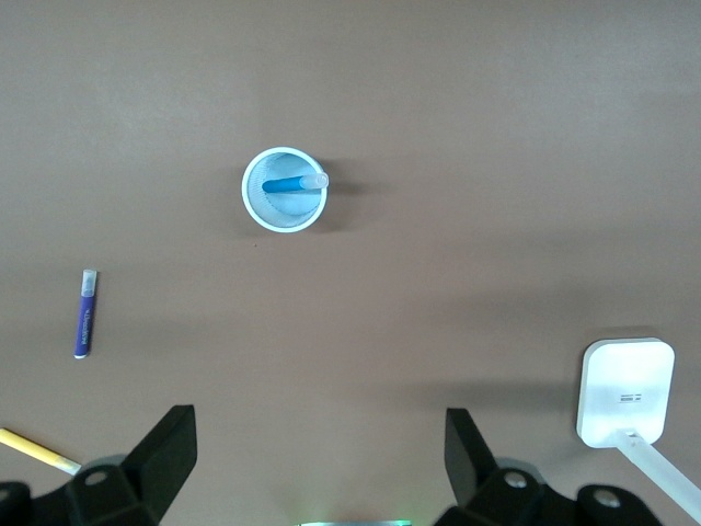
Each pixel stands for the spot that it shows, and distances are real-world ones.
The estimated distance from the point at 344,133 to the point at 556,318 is 38 centimeters.
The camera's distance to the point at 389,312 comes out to 58 centimeters.
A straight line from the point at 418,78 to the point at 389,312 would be 30 centimeters long.
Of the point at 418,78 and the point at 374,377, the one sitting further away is the point at 374,377.
